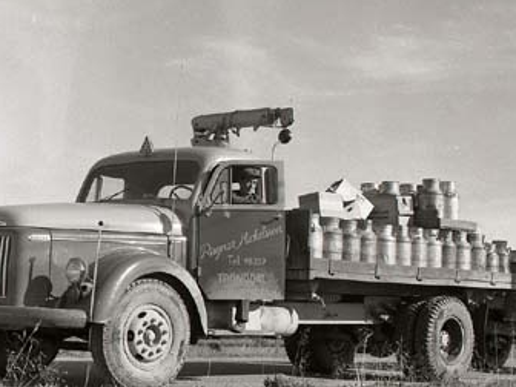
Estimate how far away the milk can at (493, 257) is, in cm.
1423.4
